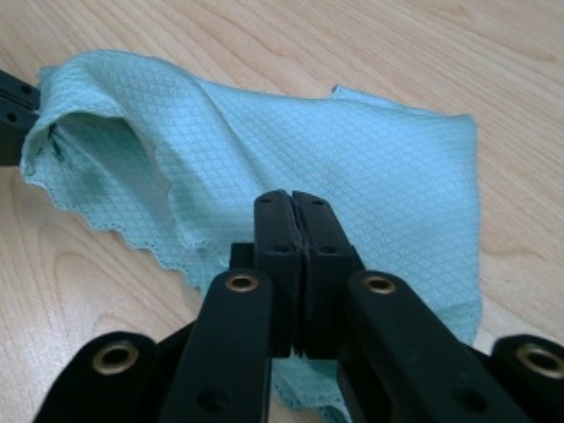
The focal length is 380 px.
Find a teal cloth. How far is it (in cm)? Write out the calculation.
Location: (157, 147)
Edges: (27, 140), (479, 228)
Size in the image = √((479 − 27)² + (228 − 140)²) = 460 px
True size ≈ 13.3 cm
Distance from the camera = focal length × true size ÷ size in the image = 380 × 13.3 ÷ 460 = 11.0 cm
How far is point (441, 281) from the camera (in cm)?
10.5
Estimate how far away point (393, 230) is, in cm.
11.6
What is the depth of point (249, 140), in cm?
14.2
